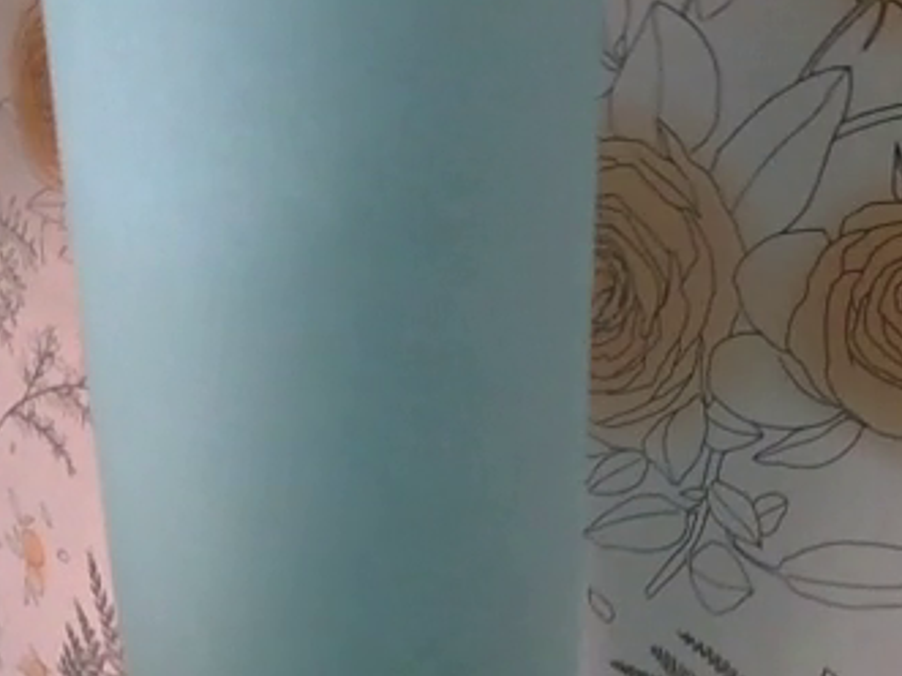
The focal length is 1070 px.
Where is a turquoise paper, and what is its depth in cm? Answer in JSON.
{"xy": [325, 20], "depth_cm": 4.0}
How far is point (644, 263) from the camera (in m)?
0.136
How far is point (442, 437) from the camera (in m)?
0.045
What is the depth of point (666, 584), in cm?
14.6
